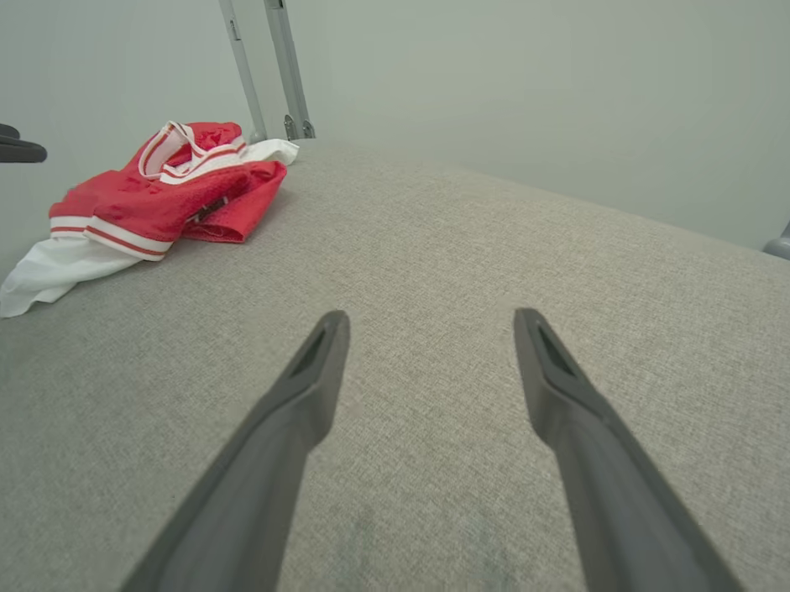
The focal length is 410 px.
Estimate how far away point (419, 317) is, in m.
0.249
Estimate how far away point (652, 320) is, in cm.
23.9
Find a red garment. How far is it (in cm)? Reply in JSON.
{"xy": [190, 190], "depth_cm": 30.6}
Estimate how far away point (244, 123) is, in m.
0.895
